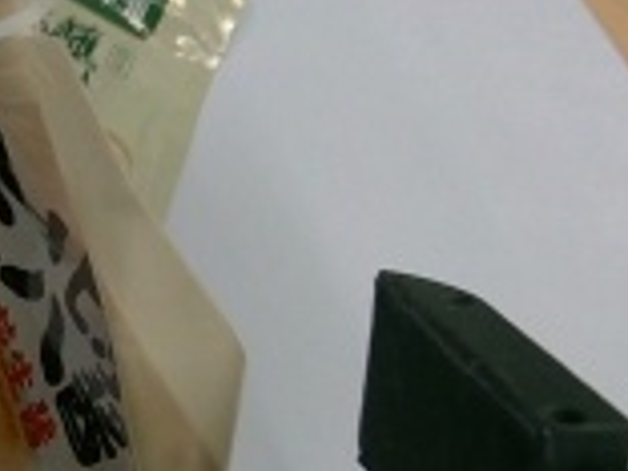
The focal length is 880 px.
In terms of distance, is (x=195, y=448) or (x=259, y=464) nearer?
(x=195, y=448)

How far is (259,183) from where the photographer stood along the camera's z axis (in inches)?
12.71

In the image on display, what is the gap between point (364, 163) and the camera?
356 millimetres

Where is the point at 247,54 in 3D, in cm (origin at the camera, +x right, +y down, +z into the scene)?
(-2.7, -7.1, 35.1)

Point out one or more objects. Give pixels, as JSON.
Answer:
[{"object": "spout pouch", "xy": [62, 299]}]

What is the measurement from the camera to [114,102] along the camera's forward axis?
29.6 centimetres

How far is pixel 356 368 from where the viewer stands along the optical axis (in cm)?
30.7

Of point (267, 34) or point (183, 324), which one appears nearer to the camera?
point (183, 324)

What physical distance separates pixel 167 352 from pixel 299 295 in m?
0.222

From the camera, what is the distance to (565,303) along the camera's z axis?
0.377 meters

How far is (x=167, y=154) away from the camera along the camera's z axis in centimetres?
30.2

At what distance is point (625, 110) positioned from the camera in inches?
18.32

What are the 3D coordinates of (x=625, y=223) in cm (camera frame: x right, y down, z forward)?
(13.0, -0.4, 42.3)

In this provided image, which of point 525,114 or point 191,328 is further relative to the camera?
point 525,114

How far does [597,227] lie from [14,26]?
0.351m

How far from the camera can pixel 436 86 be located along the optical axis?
0.402 m

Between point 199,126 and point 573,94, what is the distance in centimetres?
20.6
